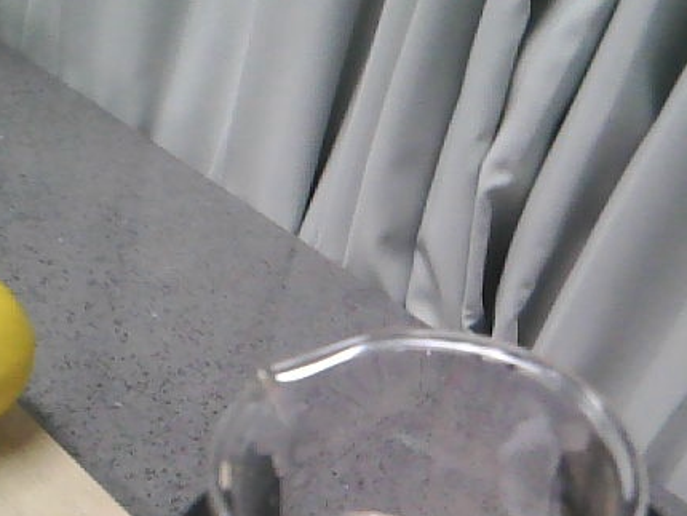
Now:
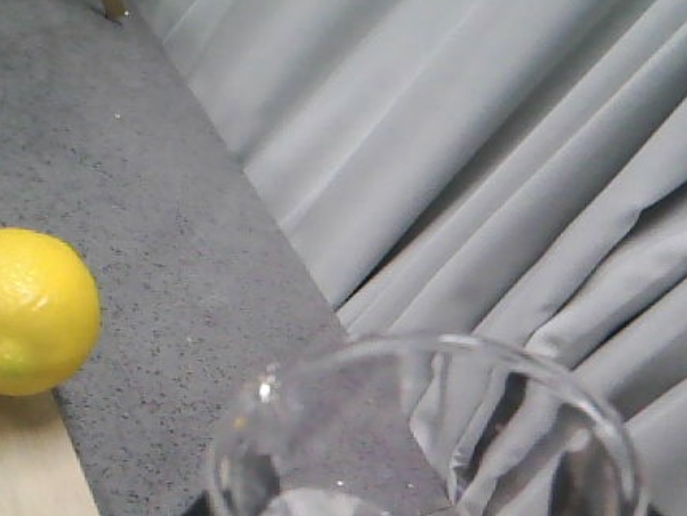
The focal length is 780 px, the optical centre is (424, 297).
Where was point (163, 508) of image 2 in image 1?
[184, 473]
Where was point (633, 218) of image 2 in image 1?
[526, 4]
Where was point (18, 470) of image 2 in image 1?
[15, 490]
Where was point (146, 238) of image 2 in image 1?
[74, 239]
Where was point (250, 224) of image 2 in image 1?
[177, 186]
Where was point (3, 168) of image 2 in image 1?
out of view
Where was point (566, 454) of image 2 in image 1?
on the gripper
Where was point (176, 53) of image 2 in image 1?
[38, 55]
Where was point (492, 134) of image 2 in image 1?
out of view
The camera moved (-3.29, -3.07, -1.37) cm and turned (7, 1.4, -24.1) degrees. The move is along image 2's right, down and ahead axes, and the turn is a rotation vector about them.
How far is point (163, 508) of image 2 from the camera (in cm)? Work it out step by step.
Match in image 1: (184, 473)
Lens distortion: small
With the camera's turn undone = (184, 473) rotated by (-7, -1.4, 24.1) degrees = (83, 452)
Parallax in x = 83 − 163 = -80 px
Pixels from centre = 83 − 424 = -341 px
Depth = (focal length × move right − pixels from centre × move ahead) / parallax = (780 × (-3.29) − (-341) × (-1.37)) / (-80) = (-2566.2 − 467.17) / (-80) = -3033.37 / (-80) = 37.9 cm
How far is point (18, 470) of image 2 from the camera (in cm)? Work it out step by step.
Match in image 1: (15, 490)
Lens distortion: small
With the camera's turn undone = (15, 490) rotated by (-7, -1.4, 24.1) degrees = (-85, 397)
Parallax in x = -85 − 18 = -103 px
Pixels from centre = -85 − 424 = -509 px
Depth = (focal length × move right − pixels from centre × move ahead) / parallax = (780 × (-3.29) − (-509) × (-1.37)) / (-103) = (-2566.2 − 697.33) / (-103) = -3263.53 / (-103) = 31.7 cm
